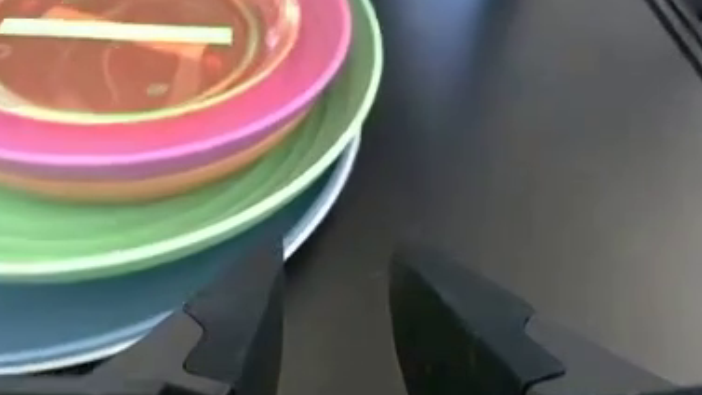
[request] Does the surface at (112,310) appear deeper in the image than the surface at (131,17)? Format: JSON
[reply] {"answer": false}
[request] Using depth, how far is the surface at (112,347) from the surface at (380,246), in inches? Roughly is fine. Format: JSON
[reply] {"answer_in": 4}
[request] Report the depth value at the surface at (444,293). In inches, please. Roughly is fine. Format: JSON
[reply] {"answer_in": 3}
